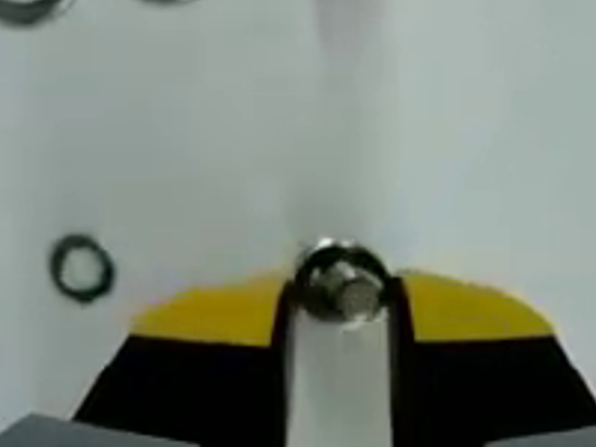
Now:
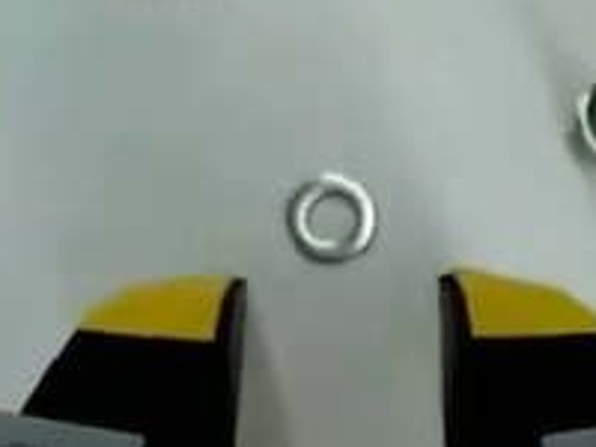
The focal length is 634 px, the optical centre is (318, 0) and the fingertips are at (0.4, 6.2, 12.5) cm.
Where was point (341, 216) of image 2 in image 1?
[89, 264]
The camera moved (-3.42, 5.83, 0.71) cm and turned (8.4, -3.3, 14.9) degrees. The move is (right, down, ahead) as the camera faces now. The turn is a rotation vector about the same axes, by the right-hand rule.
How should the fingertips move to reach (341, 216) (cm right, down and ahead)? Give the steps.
In image 1: (89, 264)
Lens distortion: too large to triangulate
Depth ~ 13.3 cm
Right of the camera ~ 0.5 cm
Down from the camera ~ 4.7 cm
Offset = (right, down, depth) - fingertips = (0.5, 4.7, 13.3) - (0.4, 6.2, 12.5) = (0.1, -1.5, 0.8) cm
Between the fingers? maybe
